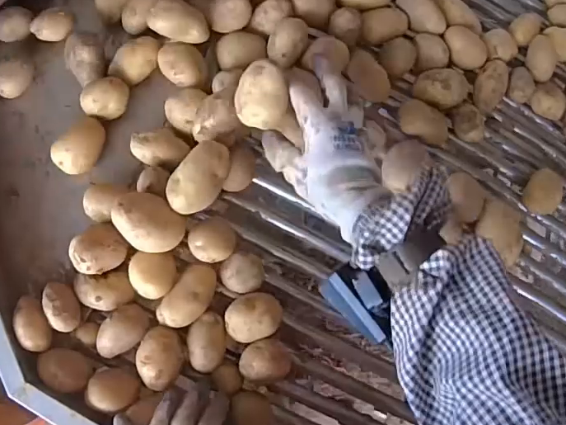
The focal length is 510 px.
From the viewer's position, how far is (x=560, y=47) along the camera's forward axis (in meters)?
0.58

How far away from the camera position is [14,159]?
52.0 cm

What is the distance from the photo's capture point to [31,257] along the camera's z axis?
0.50 m

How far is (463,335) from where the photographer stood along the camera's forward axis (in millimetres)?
330

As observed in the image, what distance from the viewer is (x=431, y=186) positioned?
39.2 cm
